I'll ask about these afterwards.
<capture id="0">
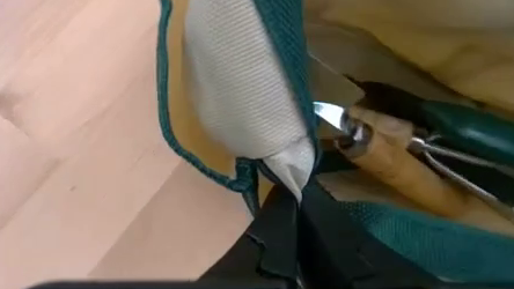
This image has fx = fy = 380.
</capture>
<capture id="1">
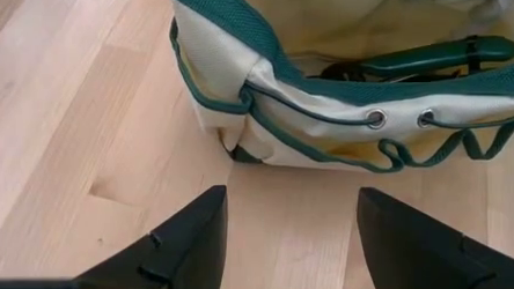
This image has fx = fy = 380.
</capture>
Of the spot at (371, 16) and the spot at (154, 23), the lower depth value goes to the spot at (371, 16).
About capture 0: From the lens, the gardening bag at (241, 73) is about 95 millimetres away.
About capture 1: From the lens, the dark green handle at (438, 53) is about 224 millimetres away.
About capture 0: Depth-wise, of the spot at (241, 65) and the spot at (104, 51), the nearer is the spot at (241, 65).
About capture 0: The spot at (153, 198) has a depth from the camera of 191 millimetres.
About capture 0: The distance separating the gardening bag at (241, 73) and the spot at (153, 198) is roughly 117 millimetres.
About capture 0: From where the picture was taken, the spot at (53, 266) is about 180 millimetres away.
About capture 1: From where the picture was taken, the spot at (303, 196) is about 268 millimetres away.
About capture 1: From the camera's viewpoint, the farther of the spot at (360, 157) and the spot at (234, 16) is the spot at (360, 157).
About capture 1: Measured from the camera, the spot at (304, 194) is 269 millimetres away.
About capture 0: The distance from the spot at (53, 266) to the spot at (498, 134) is 208 millimetres.
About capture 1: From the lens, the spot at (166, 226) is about 79 millimetres away.
